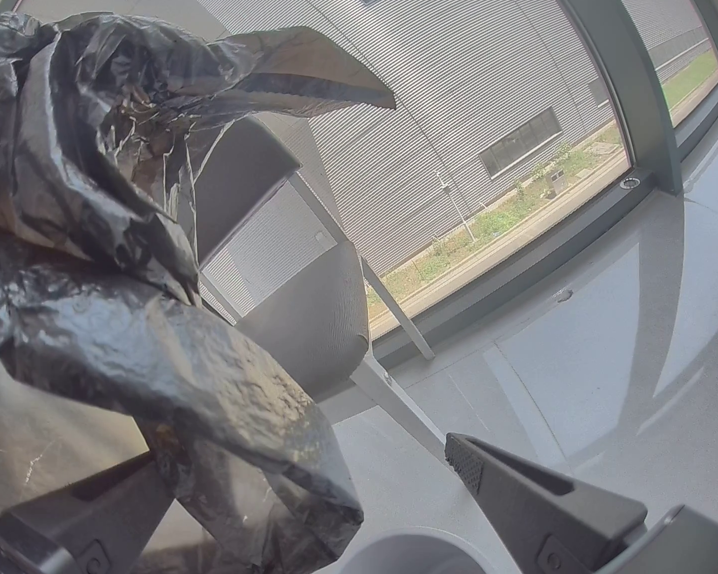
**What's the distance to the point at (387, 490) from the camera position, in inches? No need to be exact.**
19

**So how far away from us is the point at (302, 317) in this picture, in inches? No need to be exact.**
13

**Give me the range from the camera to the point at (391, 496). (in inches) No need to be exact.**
18

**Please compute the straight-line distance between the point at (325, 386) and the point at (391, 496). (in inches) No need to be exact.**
18

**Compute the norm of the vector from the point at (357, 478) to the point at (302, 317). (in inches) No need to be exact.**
19

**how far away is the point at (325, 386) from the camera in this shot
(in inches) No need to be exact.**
9

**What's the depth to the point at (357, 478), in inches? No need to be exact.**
21

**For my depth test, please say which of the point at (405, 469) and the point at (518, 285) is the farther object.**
point at (518, 285)

